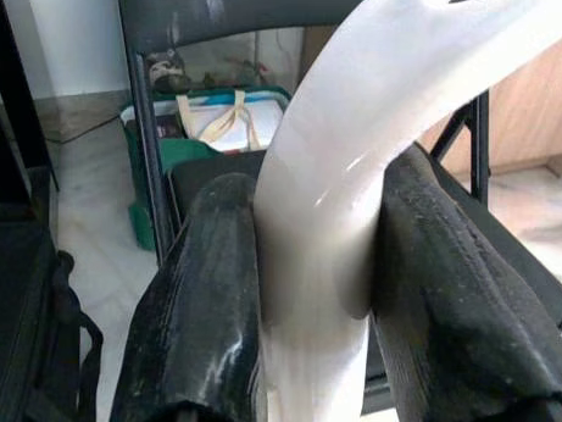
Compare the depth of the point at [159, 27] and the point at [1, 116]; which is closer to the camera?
the point at [159, 27]

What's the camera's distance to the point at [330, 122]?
about 6.4 cm

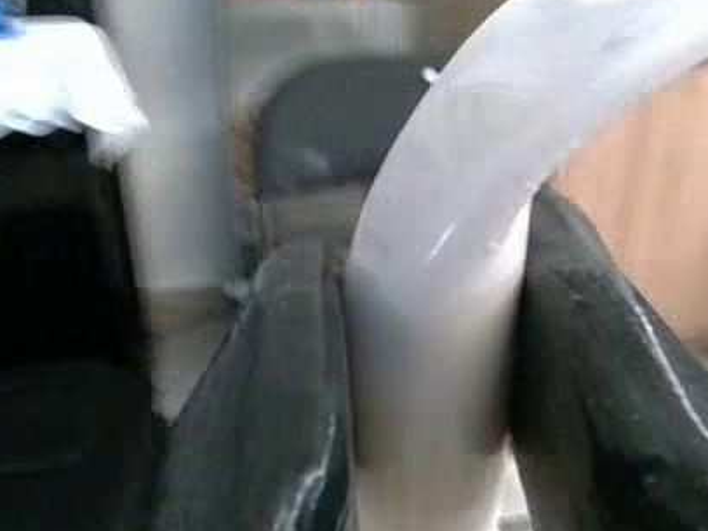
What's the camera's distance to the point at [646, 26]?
about 6.2 cm

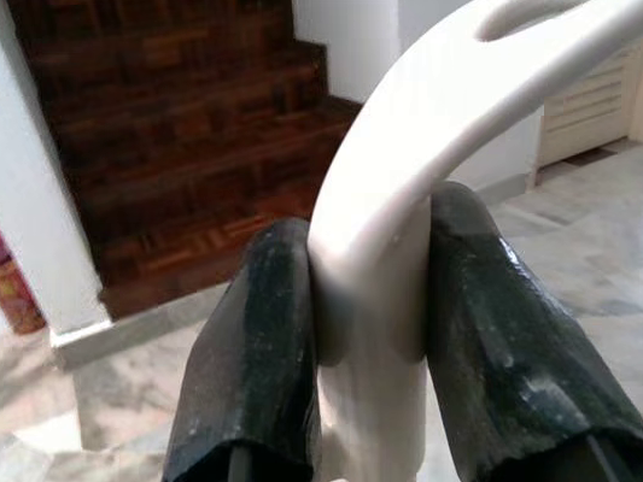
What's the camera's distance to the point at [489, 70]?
about 6.1 cm

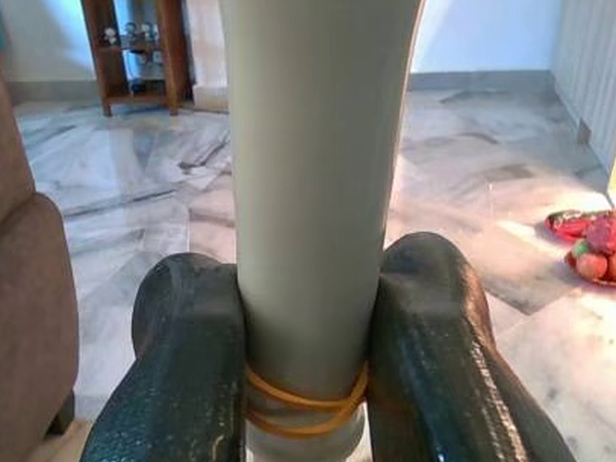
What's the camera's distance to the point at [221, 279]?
about 8.9 cm

